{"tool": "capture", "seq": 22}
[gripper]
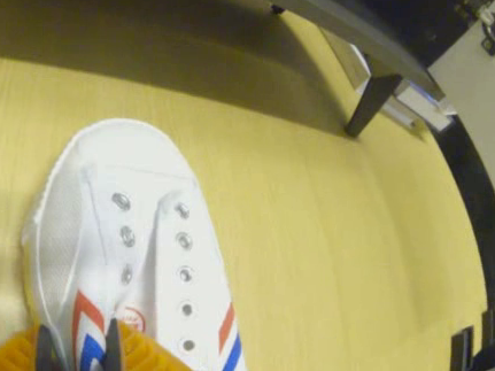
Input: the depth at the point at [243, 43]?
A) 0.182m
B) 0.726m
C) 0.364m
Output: C) 0.364m
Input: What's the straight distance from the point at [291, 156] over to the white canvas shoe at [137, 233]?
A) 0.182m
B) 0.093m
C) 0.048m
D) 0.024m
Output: A) 0.182m
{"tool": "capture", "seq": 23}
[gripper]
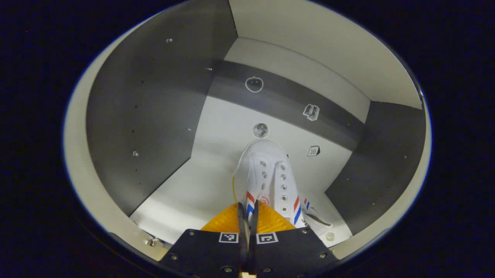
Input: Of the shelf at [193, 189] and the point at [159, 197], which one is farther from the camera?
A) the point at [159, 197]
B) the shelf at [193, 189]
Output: B) the shelf at [193, 189]
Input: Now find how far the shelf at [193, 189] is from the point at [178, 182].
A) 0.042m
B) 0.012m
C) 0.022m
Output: A) 0.042m
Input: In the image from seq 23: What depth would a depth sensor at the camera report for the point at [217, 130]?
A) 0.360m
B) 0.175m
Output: A) 0.360m
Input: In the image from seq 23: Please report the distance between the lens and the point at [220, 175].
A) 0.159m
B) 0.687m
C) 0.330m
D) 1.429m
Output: C) 0.330m
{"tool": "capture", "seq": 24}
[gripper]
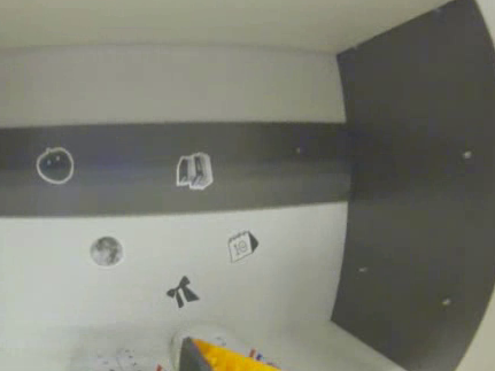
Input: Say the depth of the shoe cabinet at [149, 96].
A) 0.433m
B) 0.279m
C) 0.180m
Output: A) 0.433m
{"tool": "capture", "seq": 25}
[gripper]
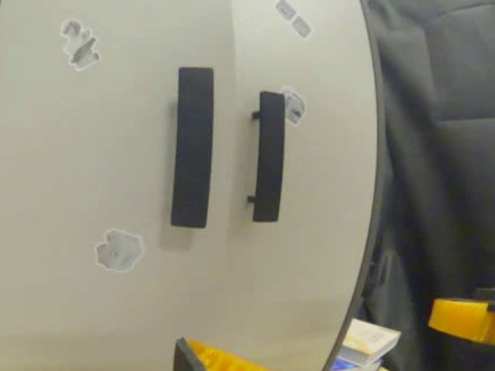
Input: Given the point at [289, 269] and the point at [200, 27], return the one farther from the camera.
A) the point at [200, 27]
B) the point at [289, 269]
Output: B) the point at [289, 269]
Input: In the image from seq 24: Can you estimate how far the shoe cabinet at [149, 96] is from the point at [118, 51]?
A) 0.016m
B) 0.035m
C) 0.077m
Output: C) 0.077m
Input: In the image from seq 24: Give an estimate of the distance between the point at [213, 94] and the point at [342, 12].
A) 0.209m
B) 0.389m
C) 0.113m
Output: A) 0.209m
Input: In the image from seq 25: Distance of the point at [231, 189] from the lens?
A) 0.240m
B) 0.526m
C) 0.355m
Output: C) 0.355m
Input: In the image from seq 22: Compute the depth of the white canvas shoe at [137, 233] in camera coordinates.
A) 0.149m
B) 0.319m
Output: A) 0.149m
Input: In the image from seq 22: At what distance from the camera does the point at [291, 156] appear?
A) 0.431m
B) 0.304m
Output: B) 0.304m
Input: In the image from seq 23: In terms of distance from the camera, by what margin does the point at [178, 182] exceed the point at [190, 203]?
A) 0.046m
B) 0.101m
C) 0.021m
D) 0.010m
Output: A) 0.046m
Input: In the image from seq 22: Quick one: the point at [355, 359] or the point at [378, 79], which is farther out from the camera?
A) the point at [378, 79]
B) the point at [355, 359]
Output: A) the point at [378, 79]
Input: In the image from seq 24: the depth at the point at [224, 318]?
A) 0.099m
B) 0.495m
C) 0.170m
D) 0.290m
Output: B) 0.495m
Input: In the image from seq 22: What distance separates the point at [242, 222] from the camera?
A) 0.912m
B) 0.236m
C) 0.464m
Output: B) 0.236m
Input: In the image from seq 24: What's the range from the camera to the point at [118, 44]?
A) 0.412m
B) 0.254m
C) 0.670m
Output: A) 0.412m
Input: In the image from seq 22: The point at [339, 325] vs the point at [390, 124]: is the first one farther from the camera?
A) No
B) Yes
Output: A) No
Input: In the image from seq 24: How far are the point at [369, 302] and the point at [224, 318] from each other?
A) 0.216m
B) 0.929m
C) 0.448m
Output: A) 0.216m
